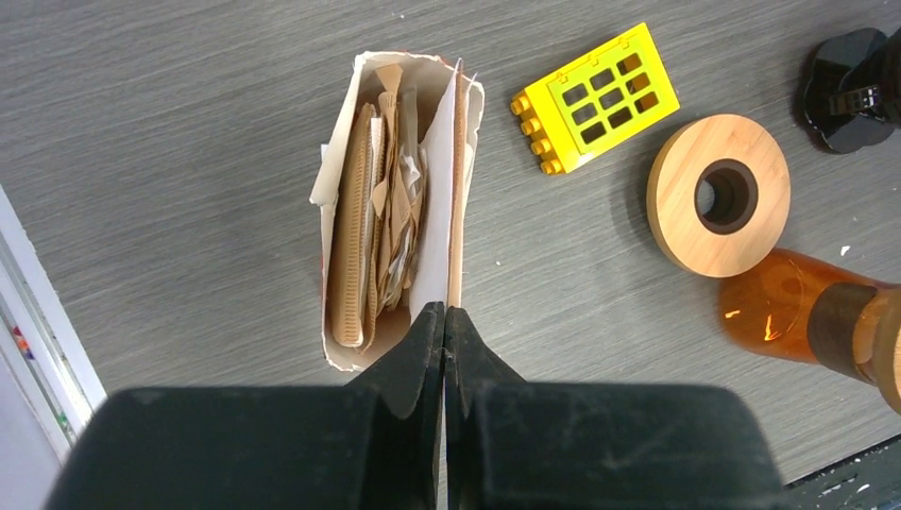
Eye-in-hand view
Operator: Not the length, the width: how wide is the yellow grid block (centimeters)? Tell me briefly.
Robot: roughly 6.4 cm
